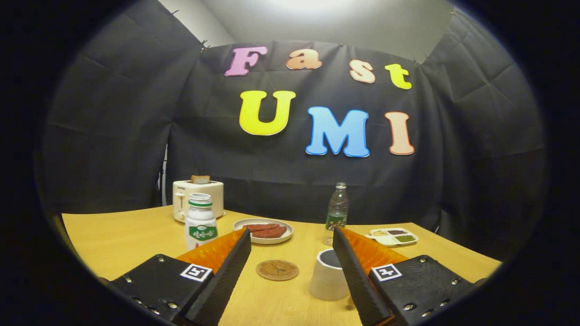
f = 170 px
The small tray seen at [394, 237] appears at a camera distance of 46.8 centimetres.
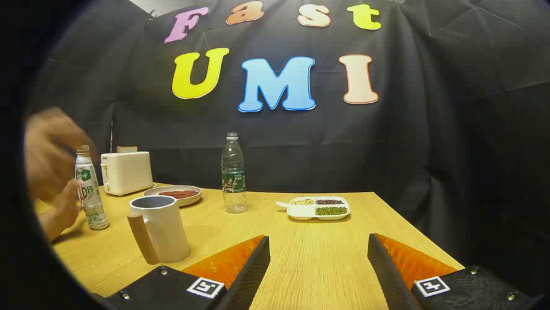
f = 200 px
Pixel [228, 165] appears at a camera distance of 51.5 centimetres.
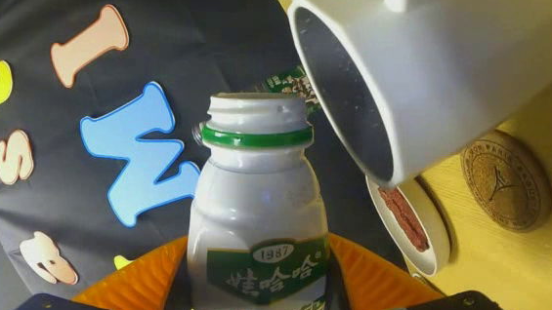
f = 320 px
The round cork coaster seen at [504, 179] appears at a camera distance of 18.6 centimetres.
